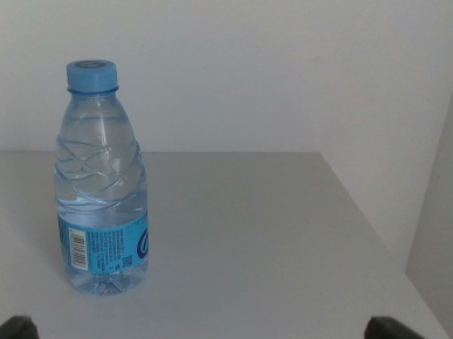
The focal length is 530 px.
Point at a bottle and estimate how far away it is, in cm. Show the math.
Location: (101, 175)
Opposite edges: (97, 60), (103, 294)
Size in pixels = sqrt((103 - 97)^2 + (294 - 60)^2) = 234 px
True size ≈ 16.7 cm
Distance = focal length * true size / size in pixels = 530 * 16.7 / 234 = 37.8 cm
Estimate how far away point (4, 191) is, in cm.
56.1
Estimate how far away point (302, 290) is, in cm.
42.6
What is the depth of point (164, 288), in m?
0.424
